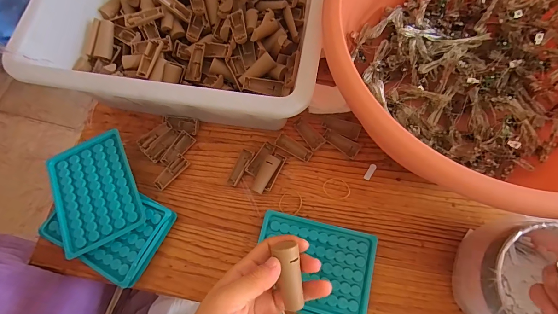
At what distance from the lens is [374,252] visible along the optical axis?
0.344m

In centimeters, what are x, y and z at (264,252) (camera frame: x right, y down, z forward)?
(-1.2, 7.9, 25.1)

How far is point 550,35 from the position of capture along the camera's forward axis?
0.366 metres

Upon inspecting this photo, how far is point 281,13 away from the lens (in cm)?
41.9

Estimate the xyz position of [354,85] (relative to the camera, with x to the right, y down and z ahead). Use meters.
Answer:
(0.066, -0.063, 0.266)

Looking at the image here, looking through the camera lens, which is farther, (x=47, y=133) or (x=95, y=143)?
(x=47, y=133)

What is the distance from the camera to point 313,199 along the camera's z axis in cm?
37.9

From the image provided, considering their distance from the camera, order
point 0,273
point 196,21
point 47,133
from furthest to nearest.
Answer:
point 47,133, point 196,21, point 0,273

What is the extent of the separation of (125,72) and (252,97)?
20.0 centimetres

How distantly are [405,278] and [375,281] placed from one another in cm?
3.4

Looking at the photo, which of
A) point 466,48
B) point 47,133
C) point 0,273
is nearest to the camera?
point 0,273

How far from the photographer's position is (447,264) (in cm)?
34.5

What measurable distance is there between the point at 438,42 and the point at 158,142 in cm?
37.3

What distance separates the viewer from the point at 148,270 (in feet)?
1.188

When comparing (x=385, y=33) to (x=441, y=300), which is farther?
(x=385, y=33)

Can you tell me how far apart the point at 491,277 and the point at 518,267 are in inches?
3.33

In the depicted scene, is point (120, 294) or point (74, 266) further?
point (120, 294)

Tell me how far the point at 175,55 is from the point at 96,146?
0.151 meters

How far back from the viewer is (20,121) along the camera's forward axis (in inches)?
39.59

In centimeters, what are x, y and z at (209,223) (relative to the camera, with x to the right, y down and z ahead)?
(-8.5, 8.3, 37.5)

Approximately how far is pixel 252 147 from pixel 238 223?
9.9 centimetres

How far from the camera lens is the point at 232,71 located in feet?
1.247

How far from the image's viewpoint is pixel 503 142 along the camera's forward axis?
342mm
